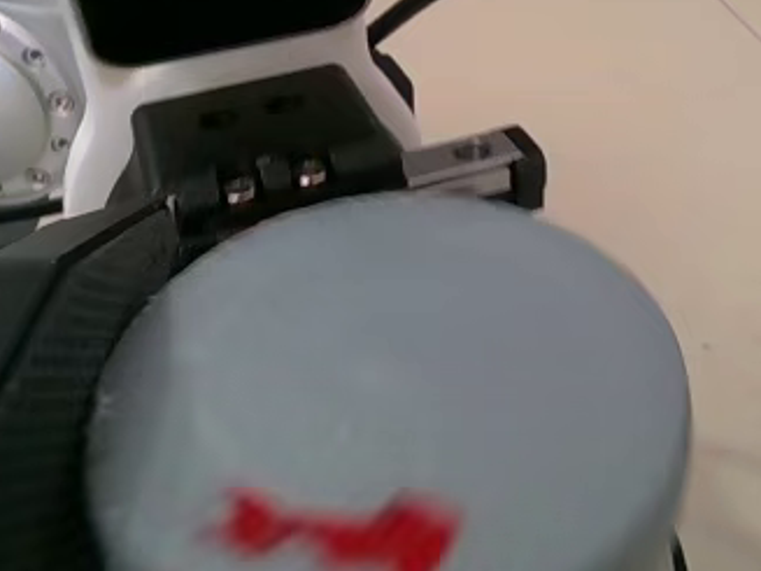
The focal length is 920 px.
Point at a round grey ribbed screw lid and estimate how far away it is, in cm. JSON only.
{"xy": [443, 362], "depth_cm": 7.7}
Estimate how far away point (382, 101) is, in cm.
15.5
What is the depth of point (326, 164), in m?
0.130
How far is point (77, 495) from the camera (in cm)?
7.2
